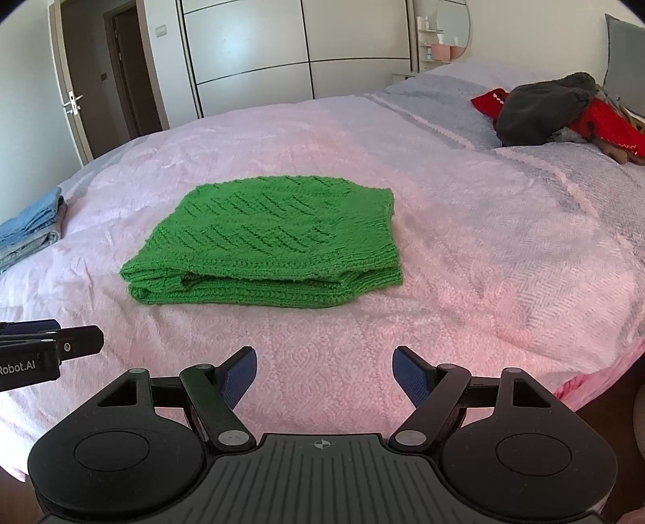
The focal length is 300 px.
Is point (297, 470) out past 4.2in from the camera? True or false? False.
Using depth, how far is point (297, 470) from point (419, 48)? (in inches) Roughly 91in.
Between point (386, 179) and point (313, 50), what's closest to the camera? Point (386, 179).
